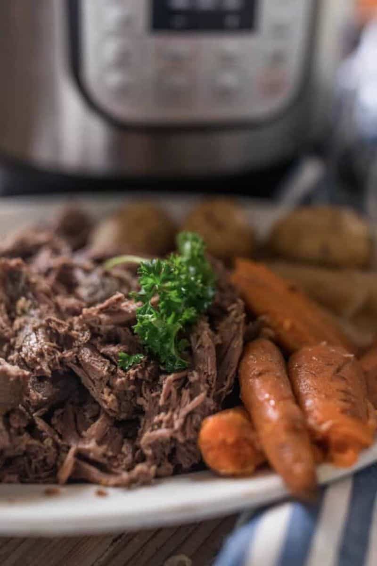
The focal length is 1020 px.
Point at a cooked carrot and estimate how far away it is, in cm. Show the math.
Pixel: (276, 415)
Endpoints: (251, 342), (303, 495)
Size in the image = √((303 - 251)² + (495 - 342)²) = 162 px
True size ≈ 7.8 cm
Distance = focal length × true size / size in the image = 1020 × 7.8 / 162 = 49.1 cm
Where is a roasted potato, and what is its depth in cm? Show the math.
Pixel: (323, 237)
Endpoints: (271, 233), (371, 241)
Size in the image = √((371 - 271)² + (241 - 233)²) = 100 px
True size ≈ 7.1 cm
Distance = focal length × true size / size in the image = 1020 × 7.1 / 100 = 72.4 cm
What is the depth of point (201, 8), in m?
0.713
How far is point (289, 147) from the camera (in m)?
0.818
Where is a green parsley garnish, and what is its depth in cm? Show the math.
Pixel: (173, 299)
Endpoints: (161, 365), (191, 233)
Size in the image = √((191 - 161)² + (365 - 233)²) = 135 px
True size ≈ 7.1 cm
Distance = focal length × true size / size in the image = 1020 × 7.1 / 135 = 53.6 cm
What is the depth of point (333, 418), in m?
0.497
